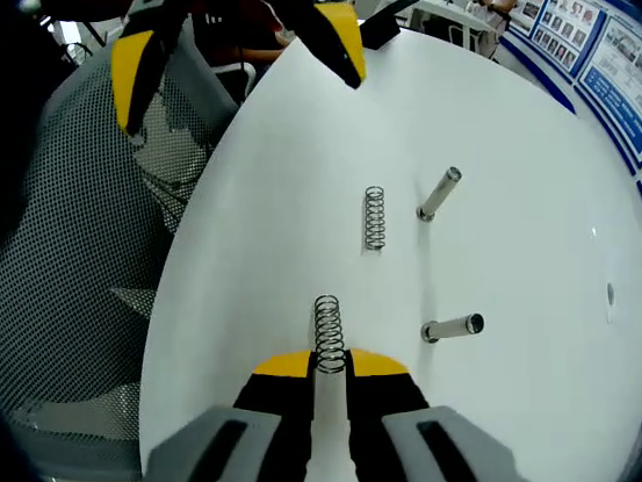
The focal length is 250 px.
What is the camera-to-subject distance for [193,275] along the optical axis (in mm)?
172

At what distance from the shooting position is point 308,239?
0.616 feet

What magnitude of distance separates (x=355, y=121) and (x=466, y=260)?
0.612 ft

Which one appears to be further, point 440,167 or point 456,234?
point 440,167

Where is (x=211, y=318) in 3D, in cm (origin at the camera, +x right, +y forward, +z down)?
(-8.0, 16.0, 5.7)

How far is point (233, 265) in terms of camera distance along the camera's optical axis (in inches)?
6.96

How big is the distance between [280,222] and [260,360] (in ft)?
0.349

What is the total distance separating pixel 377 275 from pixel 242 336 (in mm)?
108

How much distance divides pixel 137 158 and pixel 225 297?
170 mm

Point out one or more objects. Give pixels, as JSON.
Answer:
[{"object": "grey mesh chair", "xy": [107, 250]}]

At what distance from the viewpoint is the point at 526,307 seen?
167 mm

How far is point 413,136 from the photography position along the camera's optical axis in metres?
0.244

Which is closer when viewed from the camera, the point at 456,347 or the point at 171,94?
the point at 456,347

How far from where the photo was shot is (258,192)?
0.204 meters

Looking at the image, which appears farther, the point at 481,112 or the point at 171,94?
the point at 481,112

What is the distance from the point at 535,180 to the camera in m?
0.236

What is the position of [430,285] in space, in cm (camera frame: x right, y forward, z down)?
(8.5, 17.6, 3.5)

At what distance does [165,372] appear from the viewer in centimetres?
13.9
